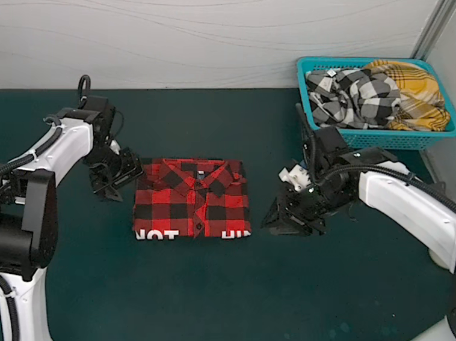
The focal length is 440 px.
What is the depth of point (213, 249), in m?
0.944
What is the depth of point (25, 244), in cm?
54.0
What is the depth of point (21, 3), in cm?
105.2
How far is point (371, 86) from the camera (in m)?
1.086
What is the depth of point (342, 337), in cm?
82.9
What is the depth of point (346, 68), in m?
1.180
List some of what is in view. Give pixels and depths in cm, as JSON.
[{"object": "teal plastic basket", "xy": [378, 102], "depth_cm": 105.3}, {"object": "black white plaid shirt", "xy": [377, 96], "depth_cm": 106.5}, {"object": "yellow plaid shirt", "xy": [422, 105], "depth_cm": 107.0}]
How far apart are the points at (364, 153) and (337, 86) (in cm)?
53.2
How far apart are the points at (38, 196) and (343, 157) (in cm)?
44.2
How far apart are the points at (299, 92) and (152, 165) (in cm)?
41.3
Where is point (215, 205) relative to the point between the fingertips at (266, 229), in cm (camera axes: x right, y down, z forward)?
-9.2, -2.8, 10.6
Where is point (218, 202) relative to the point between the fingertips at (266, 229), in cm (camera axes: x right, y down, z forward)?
-8.3, -3.2, 12.3
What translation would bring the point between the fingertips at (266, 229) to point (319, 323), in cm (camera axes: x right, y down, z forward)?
9.7, 17.7, -1.4
